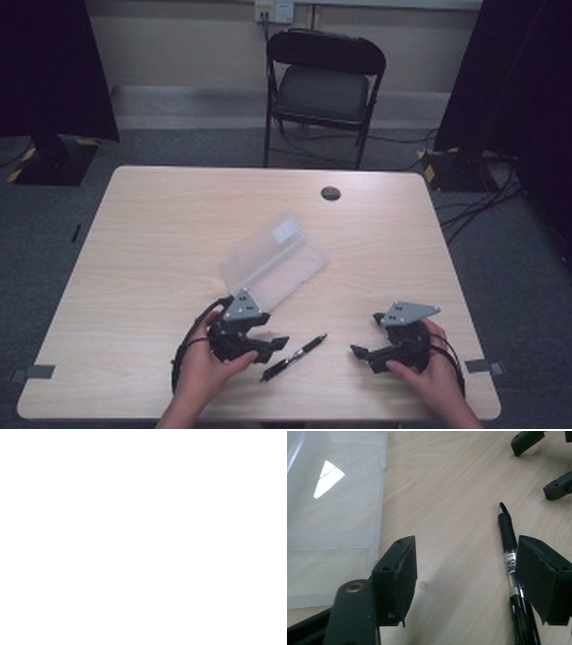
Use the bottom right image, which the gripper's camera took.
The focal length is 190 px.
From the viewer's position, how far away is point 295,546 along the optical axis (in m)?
0.145

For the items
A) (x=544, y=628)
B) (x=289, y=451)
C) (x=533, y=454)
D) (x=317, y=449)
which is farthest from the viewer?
(x=533, y=454)

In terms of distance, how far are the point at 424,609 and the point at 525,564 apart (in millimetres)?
71

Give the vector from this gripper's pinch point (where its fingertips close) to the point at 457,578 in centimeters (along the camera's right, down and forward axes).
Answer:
(0.0, 2.2, 2.8)

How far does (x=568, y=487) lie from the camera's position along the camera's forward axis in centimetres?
17.3

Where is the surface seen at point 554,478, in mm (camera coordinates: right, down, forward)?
(151, -72, 219)

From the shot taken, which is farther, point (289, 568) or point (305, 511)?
point (305, 511)

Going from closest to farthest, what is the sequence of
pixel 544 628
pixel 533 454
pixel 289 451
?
pixel 544 628 → pixel 289 451 → pixel 533 454

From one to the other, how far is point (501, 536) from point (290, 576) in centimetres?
15.8

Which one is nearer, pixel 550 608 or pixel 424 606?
pixel 550 608

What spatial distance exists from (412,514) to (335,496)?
0.225 ft

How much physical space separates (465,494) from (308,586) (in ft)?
0.487

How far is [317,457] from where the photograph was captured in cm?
20.4

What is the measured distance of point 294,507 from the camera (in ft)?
0.549

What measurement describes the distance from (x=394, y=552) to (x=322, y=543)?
0.296 ft

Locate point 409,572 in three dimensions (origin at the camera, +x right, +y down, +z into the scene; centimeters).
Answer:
(-0.9, 1.5, 8.7)

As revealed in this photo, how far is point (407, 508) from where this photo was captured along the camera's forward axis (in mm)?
175

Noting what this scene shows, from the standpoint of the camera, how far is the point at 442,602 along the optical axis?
0.130 metres

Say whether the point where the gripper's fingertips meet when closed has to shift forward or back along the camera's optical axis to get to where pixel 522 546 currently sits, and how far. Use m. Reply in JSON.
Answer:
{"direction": "back", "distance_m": 0.022}

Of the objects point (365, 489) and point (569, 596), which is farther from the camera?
point (365, 489)

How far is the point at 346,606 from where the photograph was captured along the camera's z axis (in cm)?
5.9

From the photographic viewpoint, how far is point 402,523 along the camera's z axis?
165 millimetres

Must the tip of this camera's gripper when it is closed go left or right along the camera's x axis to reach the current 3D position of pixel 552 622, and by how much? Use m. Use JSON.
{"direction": "right", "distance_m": 0.026}

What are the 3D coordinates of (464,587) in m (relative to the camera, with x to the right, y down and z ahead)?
(0.025, 0.036, 0.137)

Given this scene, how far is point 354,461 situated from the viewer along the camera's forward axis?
20.6 centimetres

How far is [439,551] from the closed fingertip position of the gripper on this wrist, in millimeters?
42

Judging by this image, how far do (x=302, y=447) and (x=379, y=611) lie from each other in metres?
0.190
